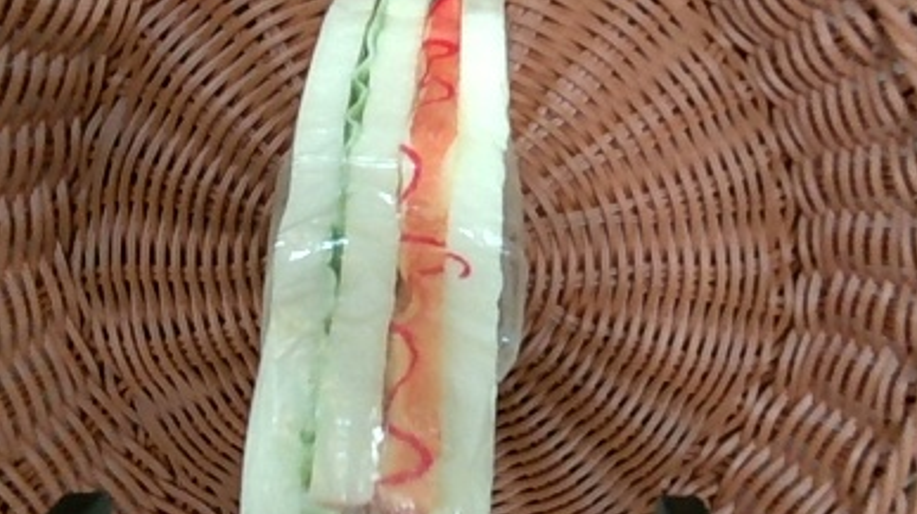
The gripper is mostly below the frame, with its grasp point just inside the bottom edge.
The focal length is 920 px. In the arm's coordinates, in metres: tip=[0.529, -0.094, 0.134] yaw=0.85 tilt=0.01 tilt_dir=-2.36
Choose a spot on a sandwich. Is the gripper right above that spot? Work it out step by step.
Sandwich: at (389, 287)
Going straight down, the gripper lands at: (393, 493)
Error right in the picture ≈ -0.002 m
Error up in the picture ≈ 0.033 m
Picture right, in the arm's axes = (cos(yaw), sin(yaw)) = (cos(0.85), sin(0.85)) = (0.660, 0.751)
Picture up, in the arm's axes = (-sin(yaw), cos(yaw)) = (-0.751, 0.660)
Move = error right · picture right + error up · picture up = -0.002 · (0.660, 0.751) + 0.033 · (-0.751, 0.660) = (-0.026, 0.020) m
New position = tip + move = (0.529, -0.094) + (-0.026, 0.020) = (0.503, -0.074) m
Length of the move = √((-0.026)² + 0.020²) = 0.033 m
Lined up (within 0.02 m)? 0.033 ≥ 0.02, so no
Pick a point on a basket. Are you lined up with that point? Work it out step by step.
Basket: at (809, 228)
Going straight down, the gripper lands at: (393, 493)
Error right in the picture ≈ 0.114 m
Error up in the picture ≈ 0.029 m
Picture right, in the arm's axes = (cos(yaw), sin(yaw)) = (cos(0.85), sin(0.85)) = (0.660, 0.751)
Picture up, in the arm's axes = (-sin(yaw), cos(yaw)) = (-0.751, 0.660)
Move = error right · picture right + error up · picture up = 0.114 · (0.660, 0.751) + 0.029 · (-0.751, 0.660) = (0.053, 0.105) m
New position = tip + move = (0.529, -0.094) + (0.053, 0.105) = (0.582, 0.011) m
Length of the move = √(0.053² + 0.105²) = 0.118 m
Lined up (within 0.02 m)? 0.118 ≥ 0.02, so no
